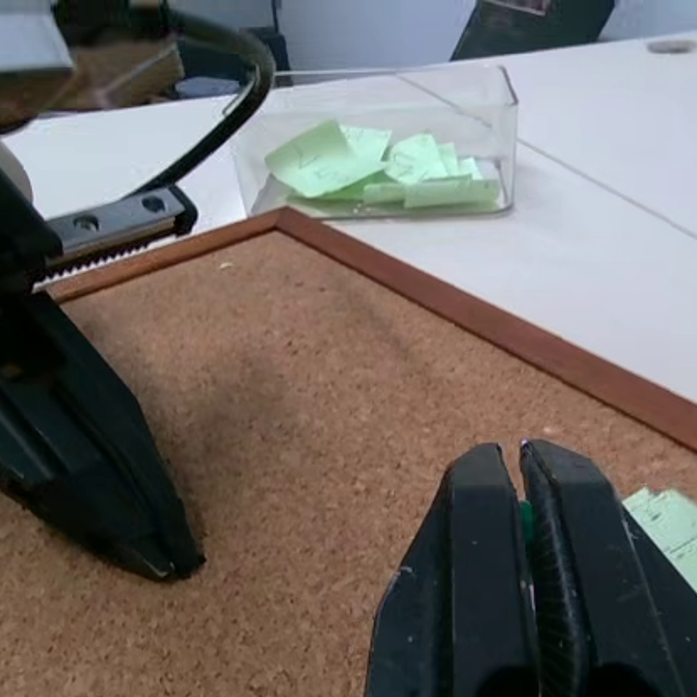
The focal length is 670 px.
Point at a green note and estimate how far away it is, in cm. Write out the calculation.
Position in the image: (317, 164)
Edges: (308, 132), (338, 191)
Size in pixels = sqrt((338 - 308)^2 + (191 - 132)^2) = 66 px
Physical size: about 3.5 cm
Distance from the camera = focal length * physical size / size in pixels = 670 * 3.5 / 66 = 35.5 cm
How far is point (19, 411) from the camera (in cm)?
14.1
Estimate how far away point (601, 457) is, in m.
0.18
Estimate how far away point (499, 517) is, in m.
0.07
